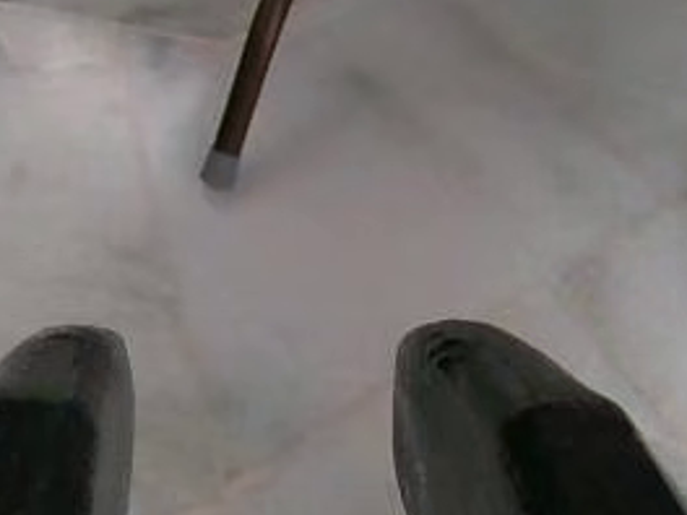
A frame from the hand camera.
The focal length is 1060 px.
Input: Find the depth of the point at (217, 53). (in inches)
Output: 33.1 in
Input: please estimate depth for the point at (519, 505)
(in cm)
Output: 6.9 cm
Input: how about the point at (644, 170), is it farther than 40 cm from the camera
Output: Yes
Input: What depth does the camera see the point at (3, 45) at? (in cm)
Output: 82.7 cm
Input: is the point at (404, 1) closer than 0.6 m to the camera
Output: No
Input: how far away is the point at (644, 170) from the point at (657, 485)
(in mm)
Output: 796 mm
